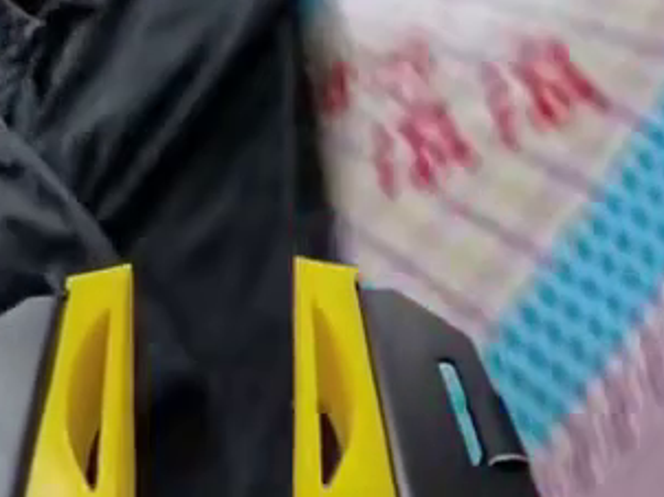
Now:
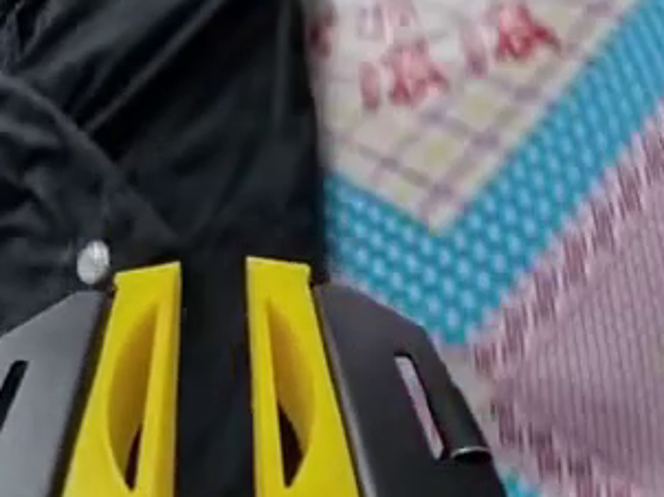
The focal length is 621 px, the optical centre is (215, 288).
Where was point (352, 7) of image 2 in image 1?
[366, 54]
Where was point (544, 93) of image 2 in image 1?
[588, 174]
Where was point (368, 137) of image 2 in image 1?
[385, 231]
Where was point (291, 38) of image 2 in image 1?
[296, 105]
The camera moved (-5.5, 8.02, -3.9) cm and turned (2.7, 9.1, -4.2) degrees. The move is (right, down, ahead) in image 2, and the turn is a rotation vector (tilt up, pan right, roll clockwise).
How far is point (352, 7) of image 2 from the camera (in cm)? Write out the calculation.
Match in image 1: (366, 54)
Lens distortion: too large to triangulate
Depth by eye ≈ 40.2 cm
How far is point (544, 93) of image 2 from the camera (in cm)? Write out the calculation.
Match in image 1: (588, 174)
Lens distortion: too large to triangulate
Depth by eye ≈ 30.5 cm
